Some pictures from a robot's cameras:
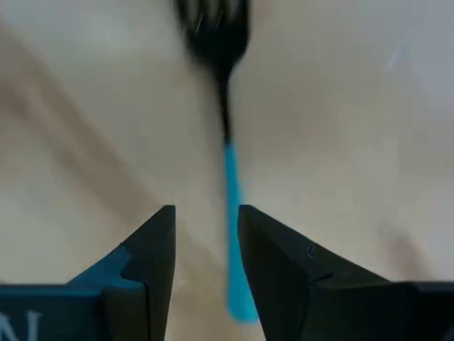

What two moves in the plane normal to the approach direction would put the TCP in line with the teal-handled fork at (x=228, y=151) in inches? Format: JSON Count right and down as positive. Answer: {"right_in": 0.2, "down_in": -0.8}
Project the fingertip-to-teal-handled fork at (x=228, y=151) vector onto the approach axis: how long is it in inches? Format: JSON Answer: {"estimate_in": 0.6}
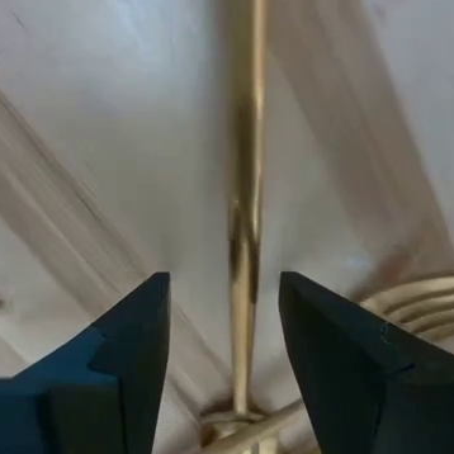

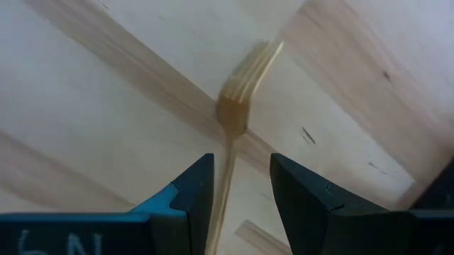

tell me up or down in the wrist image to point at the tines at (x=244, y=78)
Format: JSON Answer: {"estimate": "up"}
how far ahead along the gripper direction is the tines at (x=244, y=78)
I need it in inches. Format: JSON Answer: {"estimate_in": 1.1}
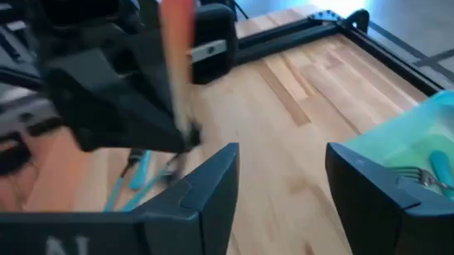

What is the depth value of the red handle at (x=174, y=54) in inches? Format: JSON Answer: {"estimate_in": 3.3}
